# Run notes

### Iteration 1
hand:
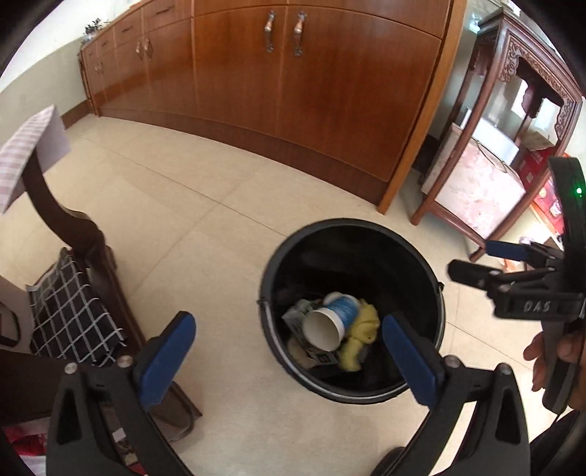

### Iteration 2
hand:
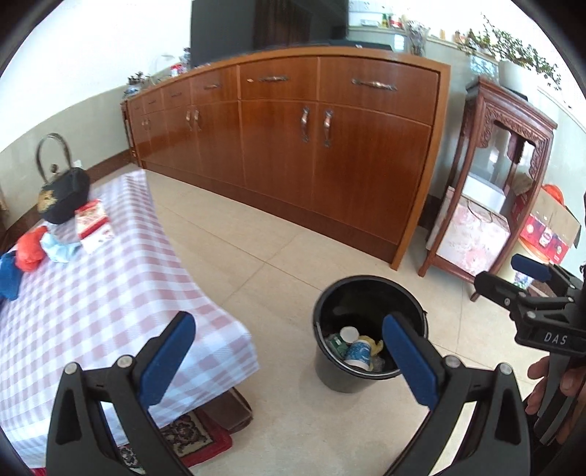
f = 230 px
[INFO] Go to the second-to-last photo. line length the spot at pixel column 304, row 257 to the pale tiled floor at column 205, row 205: 43.0 centimetres.
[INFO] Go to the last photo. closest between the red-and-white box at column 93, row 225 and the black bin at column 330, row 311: The red-and-white box.
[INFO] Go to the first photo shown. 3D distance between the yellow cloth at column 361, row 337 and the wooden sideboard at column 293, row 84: 63.0 centimetres.
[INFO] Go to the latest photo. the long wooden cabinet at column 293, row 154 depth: 81.8 centimetres.
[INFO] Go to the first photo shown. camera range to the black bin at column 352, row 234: 31.9 centimetres.
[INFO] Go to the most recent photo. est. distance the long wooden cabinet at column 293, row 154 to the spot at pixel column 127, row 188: 62.7 centimetres.
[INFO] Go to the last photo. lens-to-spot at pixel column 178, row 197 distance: 127.7 centimetres.
